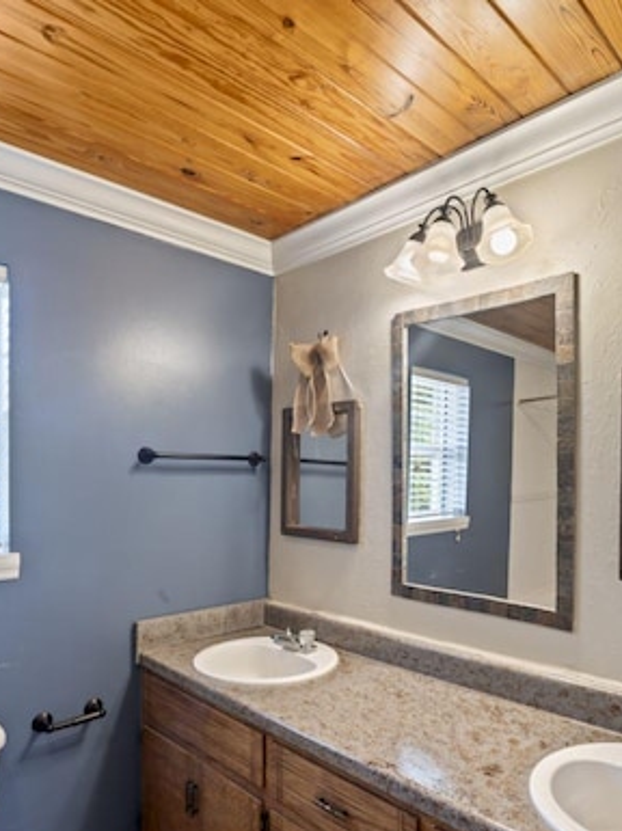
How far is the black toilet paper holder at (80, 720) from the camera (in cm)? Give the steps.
Endpoints: (31, 728), (106, 707)
Physical size ≈ 25.0 cm
Size in the image = √((106 − 31)² + (728 − 707)²) = 78 px
Focal length ≈ 590 px
Depth = focal length × physical size / size in the image = 590 × 25.0 / 78 = 189.1 cm
